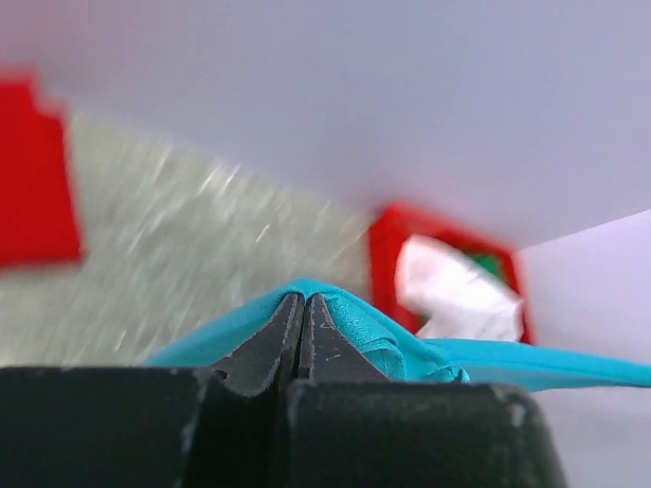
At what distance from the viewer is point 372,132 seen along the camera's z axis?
0.577m

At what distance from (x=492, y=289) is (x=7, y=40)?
855 mm

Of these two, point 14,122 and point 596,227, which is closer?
point 14,122

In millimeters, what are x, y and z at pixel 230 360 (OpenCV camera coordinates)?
(-20, 24, 84)

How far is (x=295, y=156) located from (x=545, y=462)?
2.002ft

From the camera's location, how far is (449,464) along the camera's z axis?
29mm

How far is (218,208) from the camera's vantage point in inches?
23.82

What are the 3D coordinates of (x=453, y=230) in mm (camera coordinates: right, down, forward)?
(262, -28, 849)

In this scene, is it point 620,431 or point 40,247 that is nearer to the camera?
point 40,247

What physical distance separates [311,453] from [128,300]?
514mm

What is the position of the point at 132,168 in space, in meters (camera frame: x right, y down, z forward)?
(-0.253, -0.099, 0.542)

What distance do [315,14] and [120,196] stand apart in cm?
32.0

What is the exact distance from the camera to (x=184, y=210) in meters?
0.569

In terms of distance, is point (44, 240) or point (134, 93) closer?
point (44, 240)

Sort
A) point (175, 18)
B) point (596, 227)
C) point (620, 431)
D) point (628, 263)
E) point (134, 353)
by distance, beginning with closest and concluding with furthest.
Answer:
point (175, 18) → point (134, 353) → point (620, 431) → point (628, 263) → point (596, 227)

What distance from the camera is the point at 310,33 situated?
431 millimetres

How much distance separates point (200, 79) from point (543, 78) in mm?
406

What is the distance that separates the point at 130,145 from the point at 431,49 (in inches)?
15.62

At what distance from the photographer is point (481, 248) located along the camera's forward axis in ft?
3.014

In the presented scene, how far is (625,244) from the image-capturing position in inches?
31.70

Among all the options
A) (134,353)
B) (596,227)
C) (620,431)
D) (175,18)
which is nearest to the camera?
(175,18)

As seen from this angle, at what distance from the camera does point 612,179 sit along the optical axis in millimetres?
699

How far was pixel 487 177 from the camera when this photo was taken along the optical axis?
0.686 meters
